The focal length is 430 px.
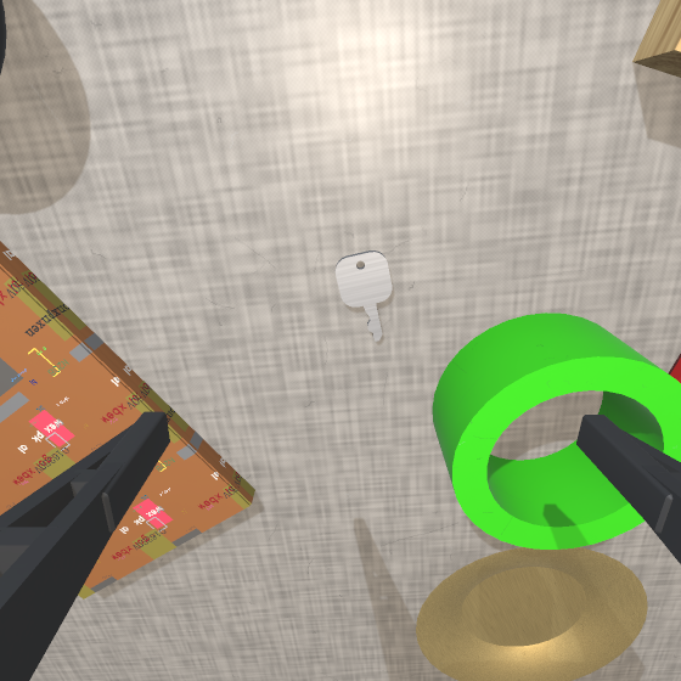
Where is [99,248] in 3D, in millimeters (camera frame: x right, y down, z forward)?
(-113, -43, 201)

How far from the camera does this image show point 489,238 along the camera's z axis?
0.648 feet

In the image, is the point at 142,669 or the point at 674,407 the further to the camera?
the point at 142,669

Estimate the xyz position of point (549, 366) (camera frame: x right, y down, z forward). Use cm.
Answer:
(8.3, 1.0, 17.1)

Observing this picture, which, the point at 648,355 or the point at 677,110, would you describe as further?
the point at 648,355

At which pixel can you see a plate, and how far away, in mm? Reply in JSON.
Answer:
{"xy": [532, 615], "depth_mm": 302}

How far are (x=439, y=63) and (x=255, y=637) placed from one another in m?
0.38

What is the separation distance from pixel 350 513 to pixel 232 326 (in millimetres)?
140

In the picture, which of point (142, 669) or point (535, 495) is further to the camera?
point (142, 669)

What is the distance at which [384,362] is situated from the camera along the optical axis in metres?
0.23

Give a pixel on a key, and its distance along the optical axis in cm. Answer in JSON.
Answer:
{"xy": [365, 285], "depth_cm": 20.4}

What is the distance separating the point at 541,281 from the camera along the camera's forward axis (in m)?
0.21

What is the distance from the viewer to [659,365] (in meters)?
0.22

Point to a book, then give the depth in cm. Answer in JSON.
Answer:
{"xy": [85, 409], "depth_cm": 22.4}

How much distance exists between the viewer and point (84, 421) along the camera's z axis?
0.744 feet

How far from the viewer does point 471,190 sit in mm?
189

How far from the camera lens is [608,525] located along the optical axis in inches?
8.10

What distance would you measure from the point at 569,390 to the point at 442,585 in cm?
16.9

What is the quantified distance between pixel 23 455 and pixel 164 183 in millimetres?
171

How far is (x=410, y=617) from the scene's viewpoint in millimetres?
310
